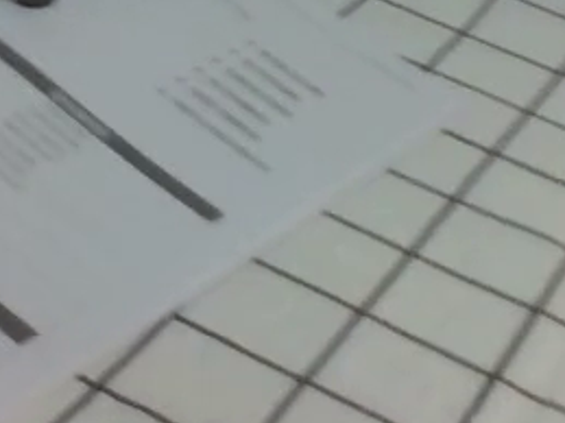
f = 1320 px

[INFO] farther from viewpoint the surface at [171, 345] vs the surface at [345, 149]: the surface at [345, 149]
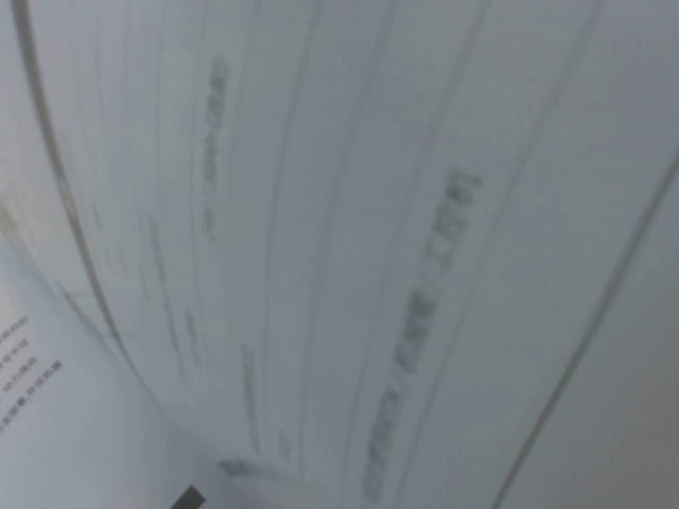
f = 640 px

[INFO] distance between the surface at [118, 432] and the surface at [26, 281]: 3.7 inches
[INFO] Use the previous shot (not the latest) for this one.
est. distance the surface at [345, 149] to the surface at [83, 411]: 6.2 inches
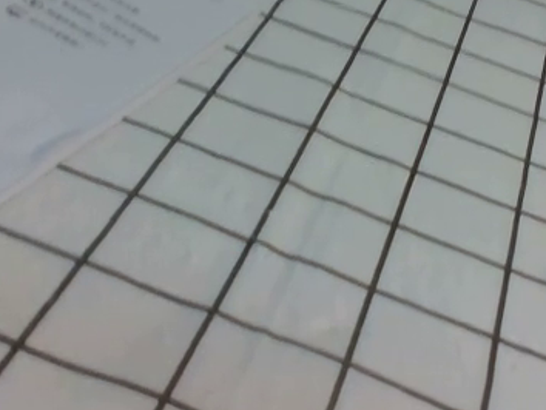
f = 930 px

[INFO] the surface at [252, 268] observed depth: 13.5 inches
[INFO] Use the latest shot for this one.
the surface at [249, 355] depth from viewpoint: 12.5 inches
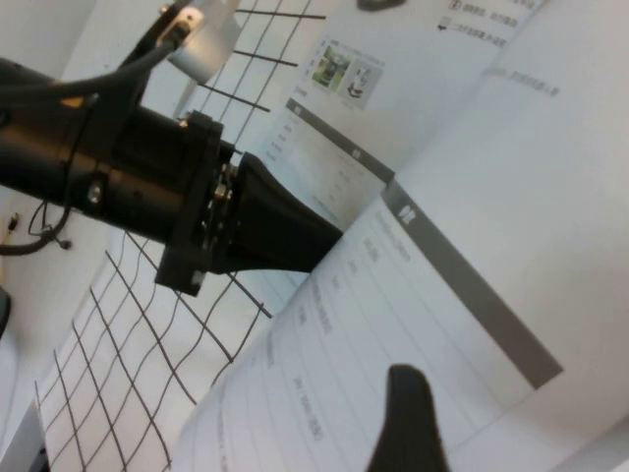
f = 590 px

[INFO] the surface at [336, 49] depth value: 16.6 inches
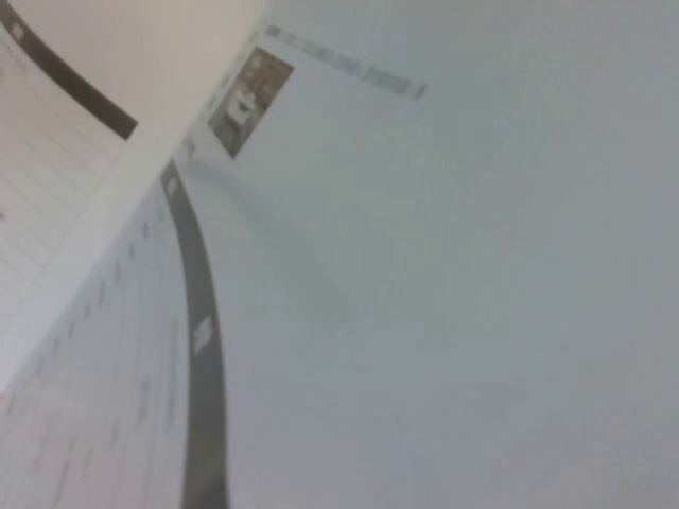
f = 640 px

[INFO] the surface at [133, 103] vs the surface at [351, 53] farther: the surface at [133, 103]
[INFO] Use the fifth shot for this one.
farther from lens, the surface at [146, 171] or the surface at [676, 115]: the surface at [146, 171]
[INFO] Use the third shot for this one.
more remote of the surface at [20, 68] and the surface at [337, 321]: the surface at [20, 68]
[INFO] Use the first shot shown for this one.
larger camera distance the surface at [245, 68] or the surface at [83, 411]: the surface at [245, 68]
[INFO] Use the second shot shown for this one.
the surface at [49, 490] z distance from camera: 9.5 inches
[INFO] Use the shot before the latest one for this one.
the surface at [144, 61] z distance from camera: 9.5 inches
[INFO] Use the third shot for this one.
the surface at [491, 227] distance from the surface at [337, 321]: 3.6 inches
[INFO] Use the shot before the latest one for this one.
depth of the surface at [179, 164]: 10.9 inches
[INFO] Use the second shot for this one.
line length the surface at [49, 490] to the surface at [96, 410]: 1.3 inches
